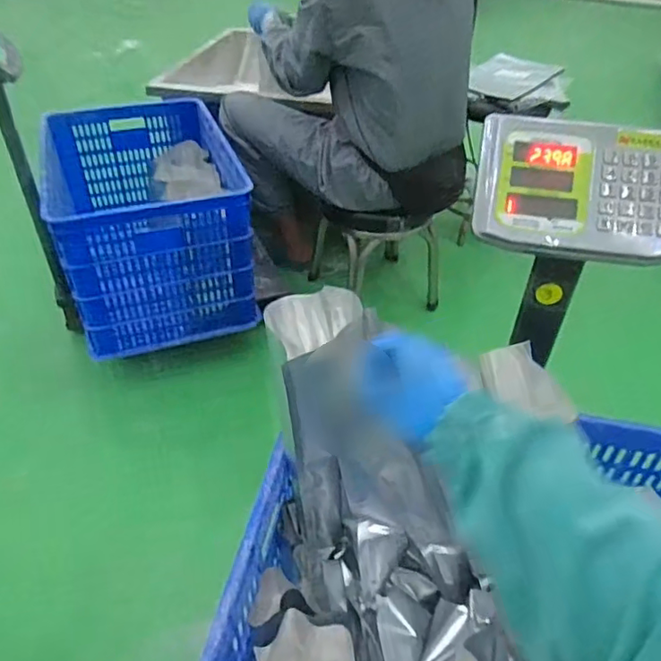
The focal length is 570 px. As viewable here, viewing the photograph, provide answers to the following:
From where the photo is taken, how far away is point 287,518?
0.710m

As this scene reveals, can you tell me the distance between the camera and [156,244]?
3.952 ft

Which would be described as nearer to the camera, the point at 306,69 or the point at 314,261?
the point at 306,69

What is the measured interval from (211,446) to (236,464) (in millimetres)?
82

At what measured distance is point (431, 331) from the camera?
1.640 m

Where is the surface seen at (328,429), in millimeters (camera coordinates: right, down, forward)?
(-2, 105, 608)

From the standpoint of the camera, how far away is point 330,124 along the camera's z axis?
1.361 m

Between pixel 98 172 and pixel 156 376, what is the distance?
1.881 ft

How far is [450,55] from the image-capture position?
48.79 inches

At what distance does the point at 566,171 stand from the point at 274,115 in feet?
3.077

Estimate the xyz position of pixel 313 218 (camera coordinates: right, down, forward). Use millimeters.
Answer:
(-48, -324, 1648)

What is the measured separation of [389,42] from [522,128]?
23.22 inches

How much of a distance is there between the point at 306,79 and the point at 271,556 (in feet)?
3.339

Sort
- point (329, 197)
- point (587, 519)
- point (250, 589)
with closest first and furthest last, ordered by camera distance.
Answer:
1. point (587, 519)
2. point (250, 589)
3. point (329, 197)

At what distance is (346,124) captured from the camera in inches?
51.03

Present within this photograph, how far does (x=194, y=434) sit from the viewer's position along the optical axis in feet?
4.128

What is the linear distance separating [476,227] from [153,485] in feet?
2.713

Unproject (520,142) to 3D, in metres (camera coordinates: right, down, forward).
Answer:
(0.220, -0.217, 0.663)

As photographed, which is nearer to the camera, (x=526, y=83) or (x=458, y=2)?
(x=458, y=2)

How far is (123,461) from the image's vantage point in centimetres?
119.7

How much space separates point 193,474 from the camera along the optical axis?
1.157 m

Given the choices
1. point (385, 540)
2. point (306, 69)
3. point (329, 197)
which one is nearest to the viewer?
point (385, 540)

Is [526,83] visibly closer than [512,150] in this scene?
No
